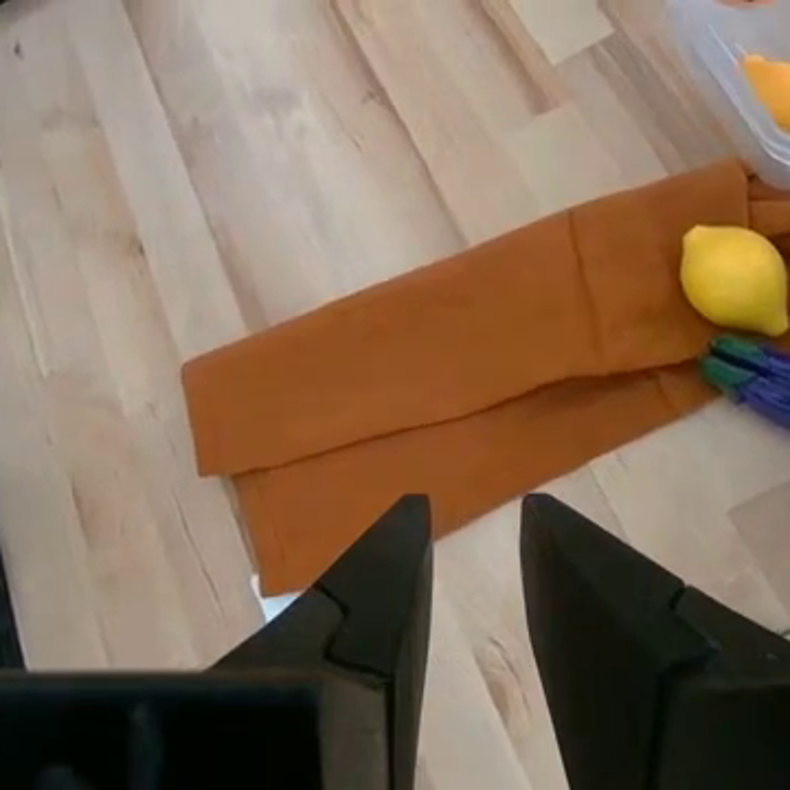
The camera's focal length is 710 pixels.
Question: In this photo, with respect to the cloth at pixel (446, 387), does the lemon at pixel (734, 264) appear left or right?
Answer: right

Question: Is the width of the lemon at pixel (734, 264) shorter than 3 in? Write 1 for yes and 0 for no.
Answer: 1

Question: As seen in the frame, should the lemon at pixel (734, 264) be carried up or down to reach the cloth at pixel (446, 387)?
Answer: down

